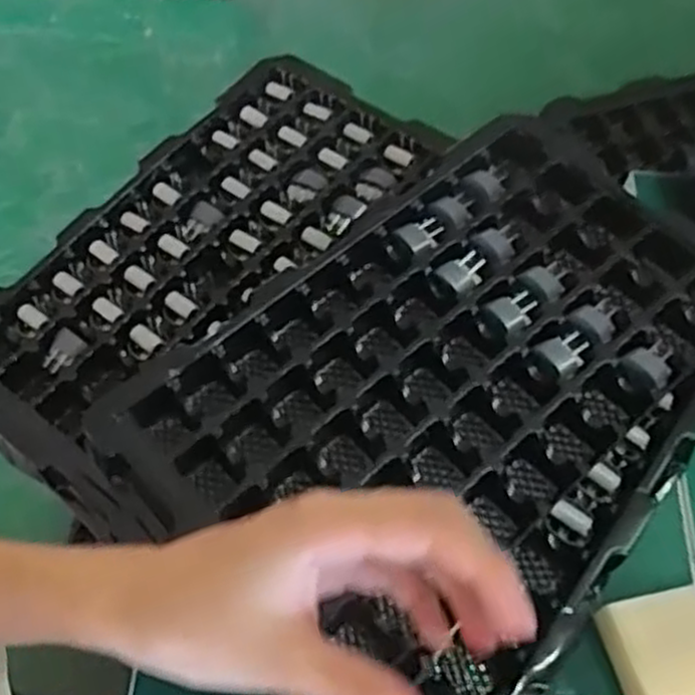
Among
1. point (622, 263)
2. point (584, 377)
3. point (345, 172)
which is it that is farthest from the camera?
point (345, 172)

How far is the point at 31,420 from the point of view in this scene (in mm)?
449

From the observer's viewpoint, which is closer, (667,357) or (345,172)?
(667,357)

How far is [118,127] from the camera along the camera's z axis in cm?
175.8

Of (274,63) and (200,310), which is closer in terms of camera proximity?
(200,310)

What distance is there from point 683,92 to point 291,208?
0.444 meters

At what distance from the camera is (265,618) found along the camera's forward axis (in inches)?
10.21

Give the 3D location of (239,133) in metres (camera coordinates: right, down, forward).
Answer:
(-0.082, -0.163, 0.589)

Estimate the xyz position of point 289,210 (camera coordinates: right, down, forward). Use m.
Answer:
(-0.041, -0.096, 0.548)

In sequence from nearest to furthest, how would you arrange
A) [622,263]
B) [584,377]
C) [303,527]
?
[303,527] → [584,377] → [622,263]

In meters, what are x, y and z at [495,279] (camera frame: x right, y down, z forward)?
(0.088, -0.041, 0.482)

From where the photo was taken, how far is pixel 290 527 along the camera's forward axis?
0.874 ft

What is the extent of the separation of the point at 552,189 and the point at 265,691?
1.235 feet

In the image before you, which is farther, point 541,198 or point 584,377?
point 541,198

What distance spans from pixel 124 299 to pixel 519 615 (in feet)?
1.122

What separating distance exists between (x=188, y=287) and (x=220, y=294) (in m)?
0.025

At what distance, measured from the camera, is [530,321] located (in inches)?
18.70

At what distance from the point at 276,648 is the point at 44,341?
30.1 cm

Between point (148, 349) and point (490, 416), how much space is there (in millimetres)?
211

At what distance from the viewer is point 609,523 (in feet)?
1.446

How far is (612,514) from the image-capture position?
444mm

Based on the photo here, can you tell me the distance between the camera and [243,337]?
1.486 feet

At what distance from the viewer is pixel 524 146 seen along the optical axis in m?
0.536
